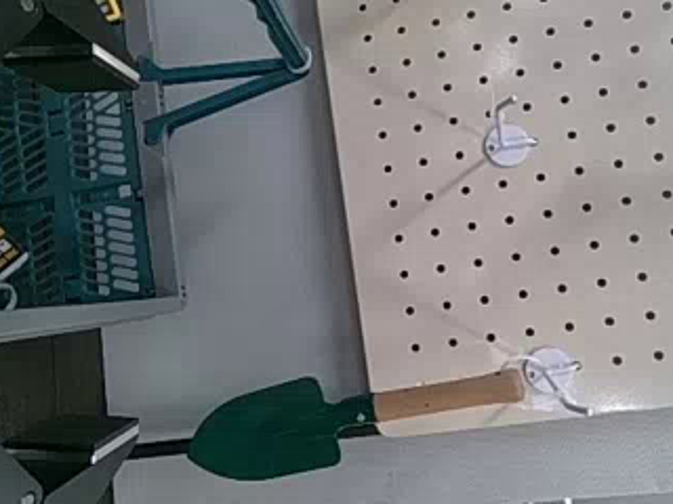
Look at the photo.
Prompt: Pixel (266, 484) is it farther from camera than the crate at pixel (59, 200)? Write 1 for yes and 0 for no.
Response: 1

Prompt: How far does the camera sit from pixel (383, 326)? Give it in millimetres.
Response: 359 mm

Prompt: depth of pixel (297, 152)
Give it in millimetres.
Response: 420 mm

Prompt: Report the point-to-point distance between pixel (89, 103) and the crate at pixel (59, 200). Give it in millimetres.
Response: 75 mm

Prompt: Length of the straight line joining pixel (383, 326) and the handle at pixel (228, 74)? Give it in millimetres.
Response: 218 mm

Prompt: Say the depth of the handle at pixel (228, 74). Give it in millimetres.
Response: 317 mm

